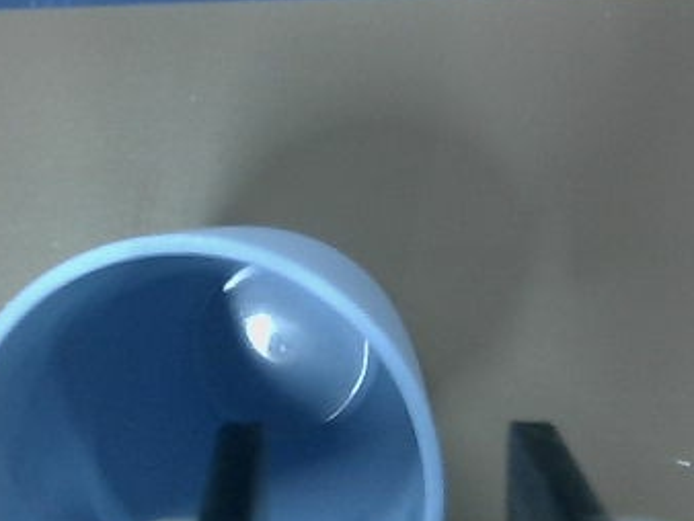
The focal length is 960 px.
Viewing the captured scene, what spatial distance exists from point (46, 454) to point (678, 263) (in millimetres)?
155

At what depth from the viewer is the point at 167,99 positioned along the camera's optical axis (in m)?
0.244

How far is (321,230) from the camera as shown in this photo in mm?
246

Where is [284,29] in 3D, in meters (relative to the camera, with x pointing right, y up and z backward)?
(-0.016, 0.058, -0.240)

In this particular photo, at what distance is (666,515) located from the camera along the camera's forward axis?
0.248 meters

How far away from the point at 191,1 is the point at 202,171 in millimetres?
43

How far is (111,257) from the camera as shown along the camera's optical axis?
15.6 centimetres

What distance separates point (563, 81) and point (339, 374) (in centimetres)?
9.2

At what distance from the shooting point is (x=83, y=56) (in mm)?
245

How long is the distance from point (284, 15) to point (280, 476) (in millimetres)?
114

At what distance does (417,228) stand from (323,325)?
34mm

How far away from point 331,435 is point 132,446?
0.053 meters

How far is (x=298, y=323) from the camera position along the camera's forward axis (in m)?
0.246

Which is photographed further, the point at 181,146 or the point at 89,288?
the point at 181,146

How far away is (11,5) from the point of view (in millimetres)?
245

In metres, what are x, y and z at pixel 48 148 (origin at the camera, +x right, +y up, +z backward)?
(-0.078, 0.029, -0.249)

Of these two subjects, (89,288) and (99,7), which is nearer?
(89,288)

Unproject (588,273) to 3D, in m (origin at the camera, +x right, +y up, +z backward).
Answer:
(0.060, -0.003, -0.242)

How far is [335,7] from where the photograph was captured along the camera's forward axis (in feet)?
0.782

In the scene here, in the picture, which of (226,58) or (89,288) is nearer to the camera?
(89,288)

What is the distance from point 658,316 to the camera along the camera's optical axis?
242 mm
